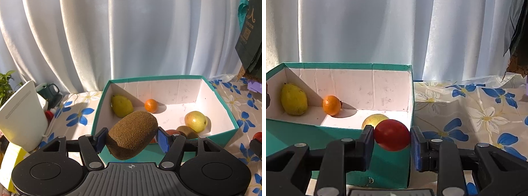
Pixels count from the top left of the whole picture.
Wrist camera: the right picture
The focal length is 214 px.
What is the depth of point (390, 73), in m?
0.422
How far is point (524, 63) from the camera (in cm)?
37.2
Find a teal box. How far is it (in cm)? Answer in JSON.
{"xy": [279, 136], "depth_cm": 25.0}
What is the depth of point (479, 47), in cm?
54.3
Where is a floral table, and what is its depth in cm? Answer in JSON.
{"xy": [502, 116], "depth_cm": 42.9}
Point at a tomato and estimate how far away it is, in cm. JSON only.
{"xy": [391, 135], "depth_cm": 13.1}
